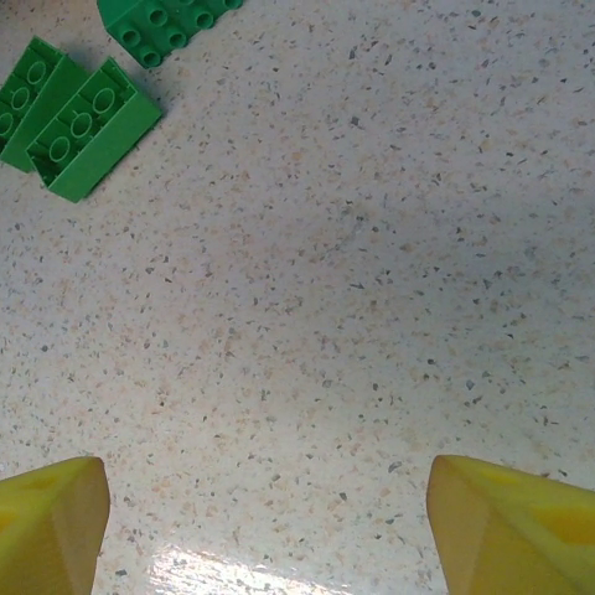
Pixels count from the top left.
1. If you ran np.flipud on the photo, which side would the green lego near (44, 79) appear on, right or left?
Left
2. Which gripper side, left or right, should face the green lego near (44, 79) for a sideways push, as the camera sees it?
Left
